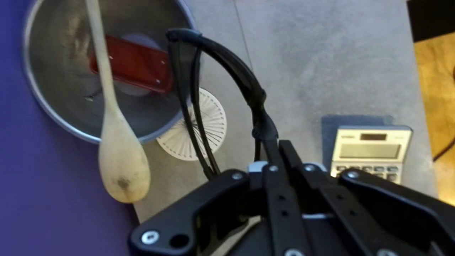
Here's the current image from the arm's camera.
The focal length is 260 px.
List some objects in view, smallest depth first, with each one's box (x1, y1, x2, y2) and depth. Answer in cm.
wooden spoon: [86, 0, 150, 203], 28.7 cm
metal bowl: [24, 0, 195, 143], 31.0 cm
red rectangular object: [90, 36, 173, 93], 31.9 cm
white calculator: [331, 126, 412, 184], 35.6 cm
white round disc: [157, 88, 227, 161], 36.6 cm

